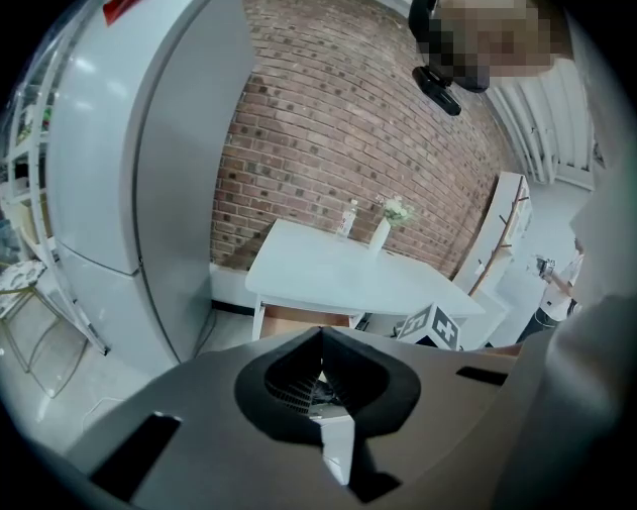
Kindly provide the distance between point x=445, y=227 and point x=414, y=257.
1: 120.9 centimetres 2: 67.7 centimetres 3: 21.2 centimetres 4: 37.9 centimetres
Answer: 4
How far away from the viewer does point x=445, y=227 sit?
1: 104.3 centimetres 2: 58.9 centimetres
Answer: 1
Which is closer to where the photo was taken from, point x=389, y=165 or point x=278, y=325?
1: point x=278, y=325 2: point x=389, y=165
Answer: 1
